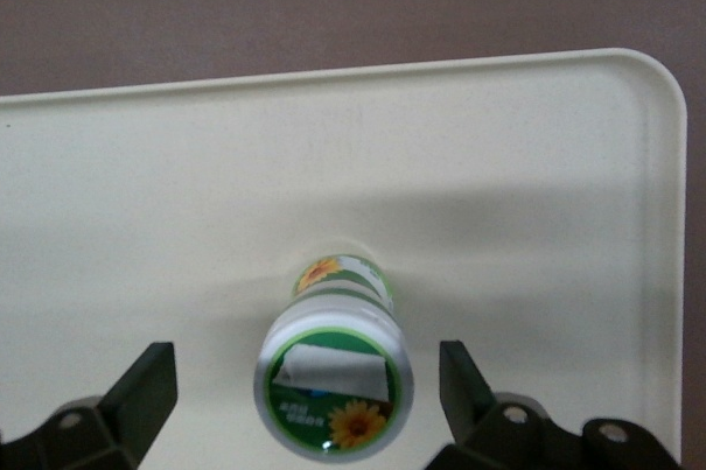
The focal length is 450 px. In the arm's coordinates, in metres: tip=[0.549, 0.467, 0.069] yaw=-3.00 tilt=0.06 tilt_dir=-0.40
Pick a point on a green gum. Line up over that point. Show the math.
Green gum: at (334, 376)
Spot straight below the gripper: (309, 345)
Gap right in the image ≈ 0.009 m
Gap up in the image ≈ -0.006 m
Image right, in the arm's axes = (cos(yaw), sin(yaw)) = (cos(-3.00), sin(-3.00)) = (-0.990, -0.141)
Image up, in the arm's axes = (-sin(yaw), cos(yaw)) = (0.141, -0.990)
Move = gap right × image right + gap up × image up = 0.009 × (-0.990, -0.141) + (-0.006) × (0.141, -0.990) = (-0.010, 0.005) m
Target = tip + move = (0.549, 0.467) + (-0.010, 0.005) = (0.539, 0.472) m
Distance to move = √((-0.010)² + 0.005²) = 0.011 m
Lined up before moving (within 0.02 m)? 0.011 < 0.02, so yes
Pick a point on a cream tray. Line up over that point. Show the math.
Cream tray: at (134, 202)
Spot straight below the gripper: (309, 345)
Gap right in the image ≈ -0.099 m
Gap up in the image ≈ 0.042 m
Image right, in the arm's axes = (cos(yaw), sin(yaw)) = (cos(-3.00), sin(-3.00)) = (-0.990, -0.141)
Image up, in the arm's axes = (-sin(yaw), cos(yaw)) = (0.141, -0.990)
Move = gap right × image right + gap up × image up = -0.099 × (-0.990, -0.141) + 0.042 × (0.141, -0.990) = (0.104, -0.028) m
Target = tip + move = (0.549, 0.467) + (0.104, -0.028) = (0.653, 0.439) m
Distance to move = √(0.104² + (-0.028)²) = 0.108 m
Lined up before moving (within 0.02 m)? 0.108 ≥ 0.02, so no
